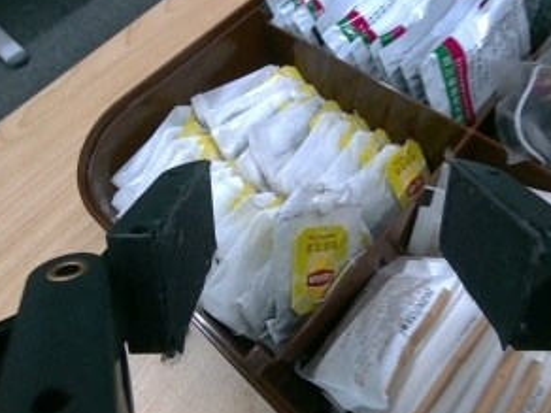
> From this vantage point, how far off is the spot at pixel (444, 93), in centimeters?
Close to 17.1cm.
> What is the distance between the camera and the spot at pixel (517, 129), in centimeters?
Close to 14.3cm.
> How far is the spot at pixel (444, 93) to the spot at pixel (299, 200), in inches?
~3.2in
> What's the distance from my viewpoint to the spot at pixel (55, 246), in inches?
The camera is 9.1in from the spot at pixel (55, 246).
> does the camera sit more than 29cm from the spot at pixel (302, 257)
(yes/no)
no
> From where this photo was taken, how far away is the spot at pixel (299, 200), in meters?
Maybe 0.150m.
